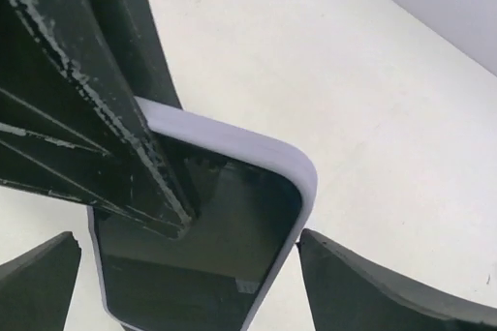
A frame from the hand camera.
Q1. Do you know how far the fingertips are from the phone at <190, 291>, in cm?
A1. 3.0 cm

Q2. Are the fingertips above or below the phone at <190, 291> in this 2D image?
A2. above

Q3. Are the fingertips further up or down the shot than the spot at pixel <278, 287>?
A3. up

